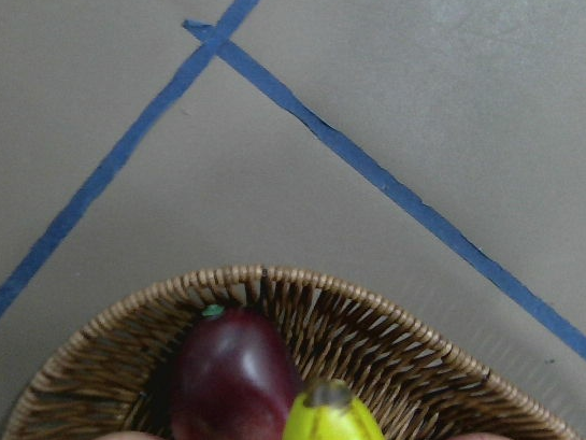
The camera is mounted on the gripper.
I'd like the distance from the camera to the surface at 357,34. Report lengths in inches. 9.9
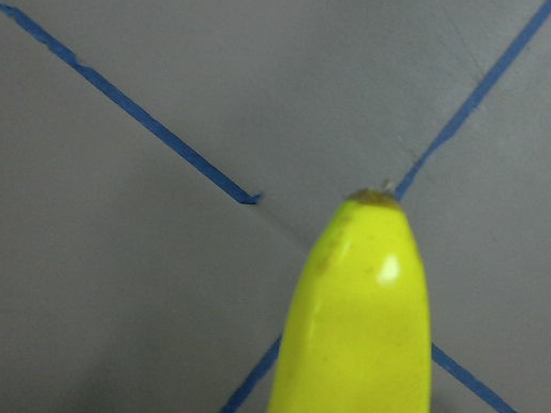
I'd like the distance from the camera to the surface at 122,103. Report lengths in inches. 15.8
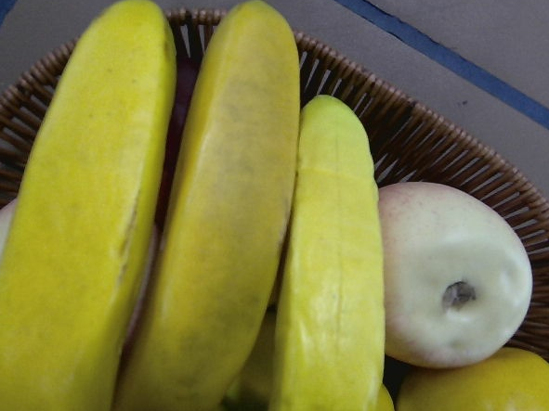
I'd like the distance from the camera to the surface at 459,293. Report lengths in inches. 6.4
